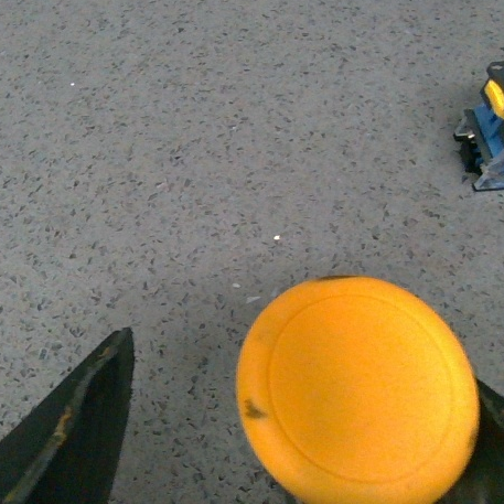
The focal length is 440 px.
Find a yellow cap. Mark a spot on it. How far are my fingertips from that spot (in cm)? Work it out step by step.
Where the fingertips would meet: pixel (253, 338), depth ≈ 10.2 cm
Yellow cap: pixel (358, 401), depth ≈ 6.7 cm
Ahead = object depth - fingertip depth = 6.7 - 10.2 = -3.5 cm
Right of the fingertips ≈ 1.3 cm
Down from the fingertips ≈ 0.2 cm
Straight-line distance = √(ahead² + right² + down²) = √((-3.5)² + 1.3² + 0.2²) = 3.7 cm
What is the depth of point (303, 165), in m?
0.18
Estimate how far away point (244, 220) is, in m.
0.17
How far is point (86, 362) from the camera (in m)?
0.09
